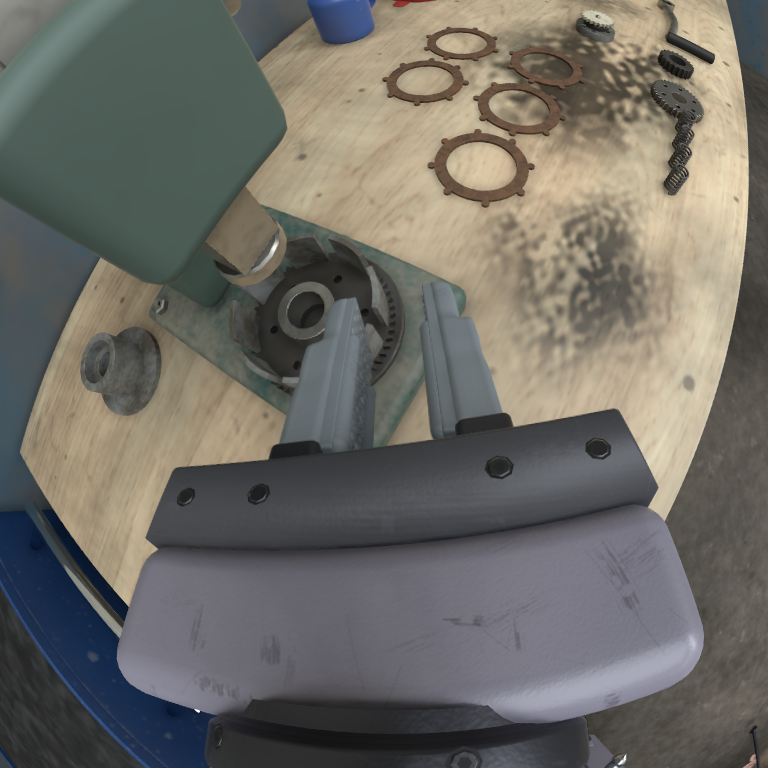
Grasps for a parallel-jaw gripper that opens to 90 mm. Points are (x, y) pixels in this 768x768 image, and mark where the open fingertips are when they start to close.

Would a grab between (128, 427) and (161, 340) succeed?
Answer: No

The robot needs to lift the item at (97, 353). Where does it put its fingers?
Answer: [[97, 403], [126, 323]]

